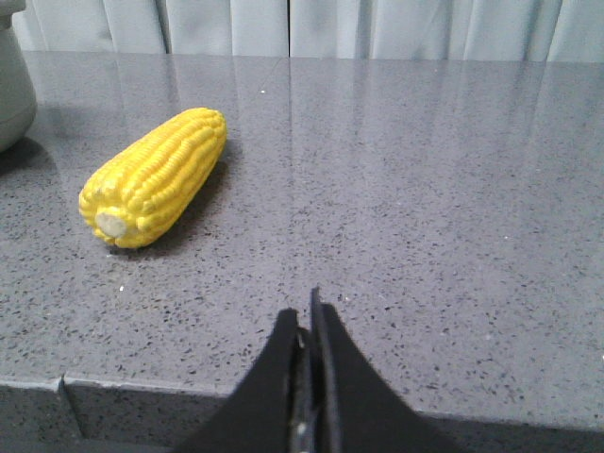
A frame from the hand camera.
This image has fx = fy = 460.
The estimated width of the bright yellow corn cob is 0.054 m.
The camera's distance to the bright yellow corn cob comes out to 0.260 m.
